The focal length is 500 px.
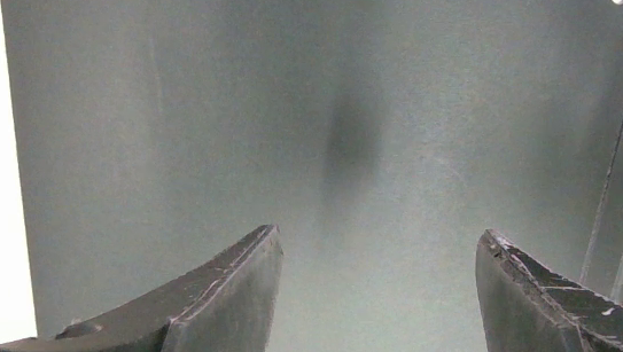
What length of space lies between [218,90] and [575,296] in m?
0.141

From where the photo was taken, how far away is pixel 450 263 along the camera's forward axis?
8.42 inches

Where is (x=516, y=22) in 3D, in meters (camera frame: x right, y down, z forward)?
(0.080, -0.060, 0.183)

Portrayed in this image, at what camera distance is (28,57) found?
0.182 meters

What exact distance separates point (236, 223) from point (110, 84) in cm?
6.9

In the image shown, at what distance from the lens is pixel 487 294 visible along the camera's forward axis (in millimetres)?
127

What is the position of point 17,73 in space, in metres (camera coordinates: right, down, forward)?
(-0.100, -0.035, 0.184)

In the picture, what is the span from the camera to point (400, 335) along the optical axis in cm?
22.4

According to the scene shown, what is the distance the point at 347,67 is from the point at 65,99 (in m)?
0.101

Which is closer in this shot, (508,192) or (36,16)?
(36,16)

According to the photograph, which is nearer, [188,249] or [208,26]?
[208,26]

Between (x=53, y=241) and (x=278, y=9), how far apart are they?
0.405 ft

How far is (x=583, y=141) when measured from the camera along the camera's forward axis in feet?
0.653

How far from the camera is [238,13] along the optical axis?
0.180 m

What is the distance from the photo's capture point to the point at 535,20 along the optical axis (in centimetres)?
18.3

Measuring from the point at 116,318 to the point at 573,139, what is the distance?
0.186m

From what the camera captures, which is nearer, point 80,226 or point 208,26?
point 208,26

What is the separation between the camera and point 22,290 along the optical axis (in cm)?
20.9

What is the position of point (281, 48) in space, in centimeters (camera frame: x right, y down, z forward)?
(-1.0, -4.7, 18.4)

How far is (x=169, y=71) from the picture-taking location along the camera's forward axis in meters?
0.185
